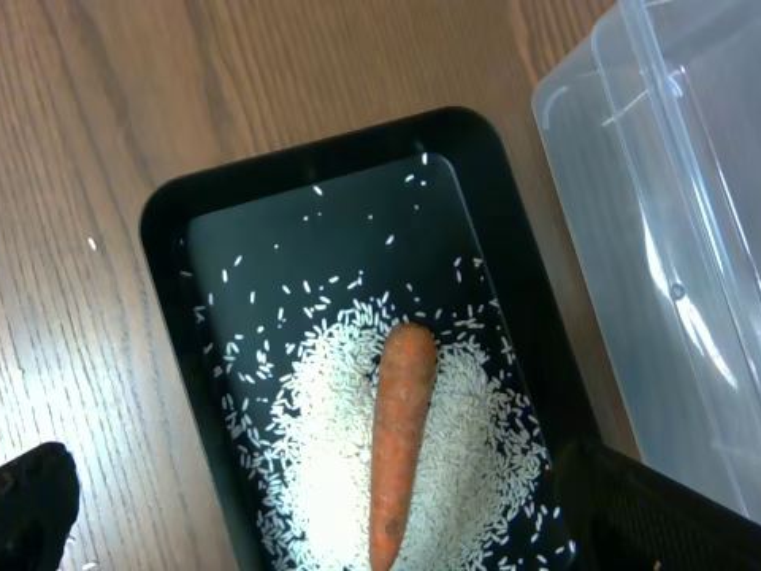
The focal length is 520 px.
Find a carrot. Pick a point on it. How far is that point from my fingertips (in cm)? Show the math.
Where the fingertips would meet: at (307, 468), depth ≈ 9.5 cm
Carrot: at (409, 349), depth ≈ 26.0 cm
Ahead = object depth - fingertip depth = 26.0 - 9.5 = 16.5 cm
Right of the fingertips ≈ 5.0 cm
Down from the fingertips ≈ -0.2 cm
Distance = sqrt(ahead^2 + right^2 + down^2) = sqrt(16.5^2 + 5.0^2 + (-0.2)^2) = 17.2 cm
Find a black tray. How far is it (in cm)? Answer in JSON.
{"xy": [243, 206], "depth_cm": 28.1}
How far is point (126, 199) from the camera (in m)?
0.28
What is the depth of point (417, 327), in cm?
26.4
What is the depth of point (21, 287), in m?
0.27
